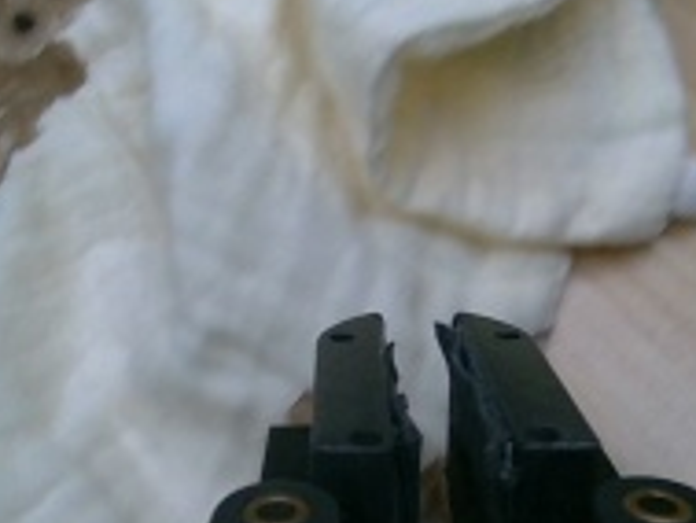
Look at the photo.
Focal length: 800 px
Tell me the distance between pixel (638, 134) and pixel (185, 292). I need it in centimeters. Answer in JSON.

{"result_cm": 8.6}

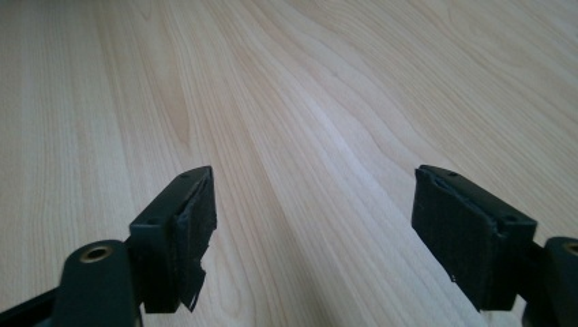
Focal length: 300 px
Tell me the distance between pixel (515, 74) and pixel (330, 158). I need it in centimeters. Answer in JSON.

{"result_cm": 15.0}

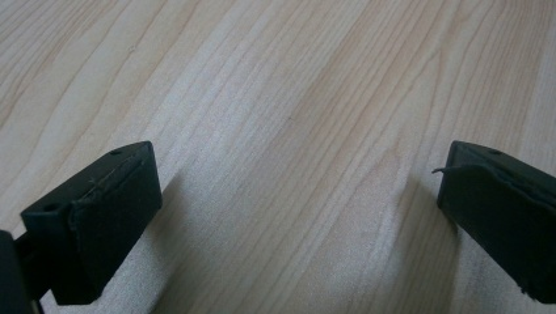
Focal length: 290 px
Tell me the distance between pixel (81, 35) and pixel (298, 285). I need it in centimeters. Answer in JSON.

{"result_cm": 13.5}

